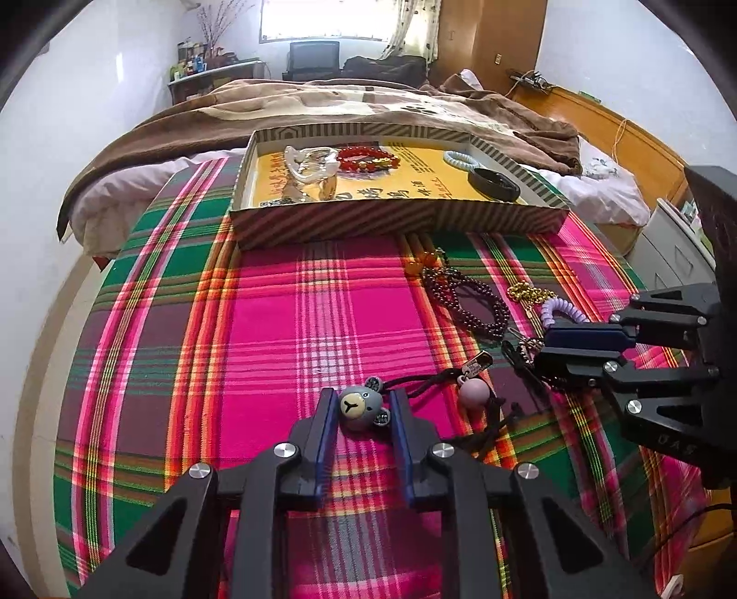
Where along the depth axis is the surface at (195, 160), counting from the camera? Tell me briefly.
The surface at (195, 160) is at a depth of 15.6 in.
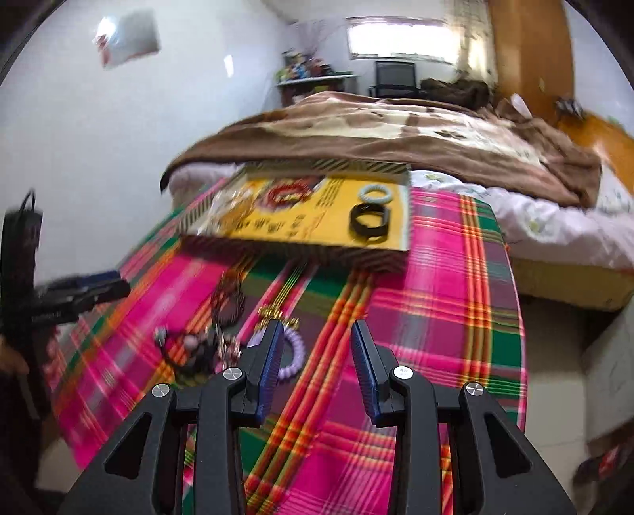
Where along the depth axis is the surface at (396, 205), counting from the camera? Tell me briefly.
The surface at (396, 205) is at a depth of 13.5 in.
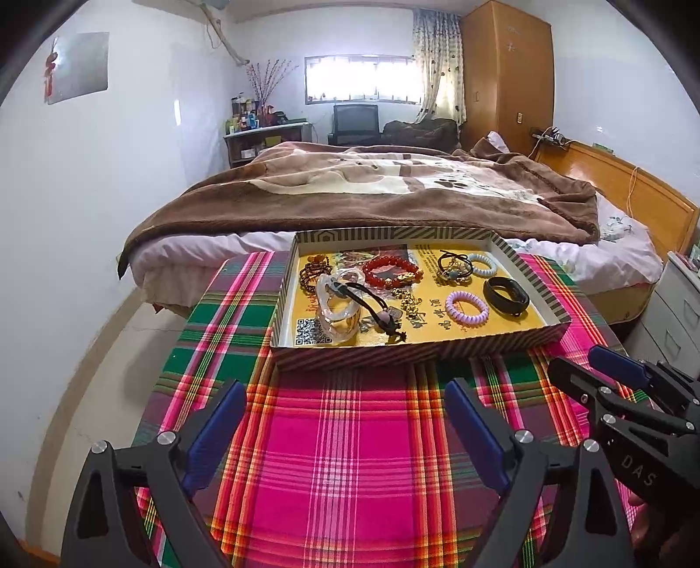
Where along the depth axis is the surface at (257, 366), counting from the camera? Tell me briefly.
The surface at (257, 366) is at a depth of 9.7 in.
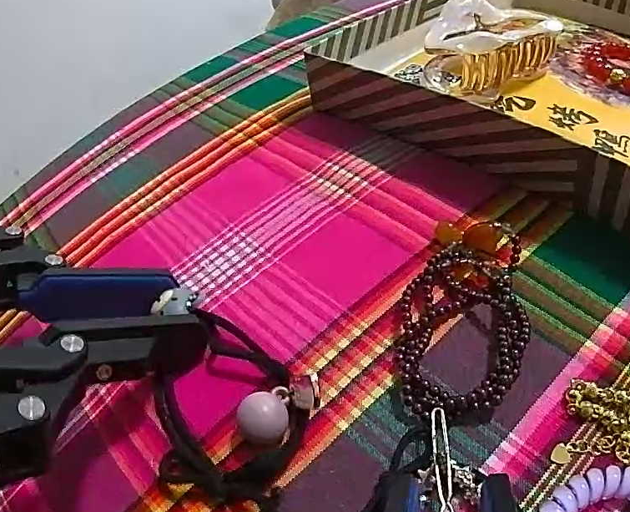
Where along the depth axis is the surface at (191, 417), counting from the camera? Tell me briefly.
The surface at (191, 417) is at a depth of 6.2 in.
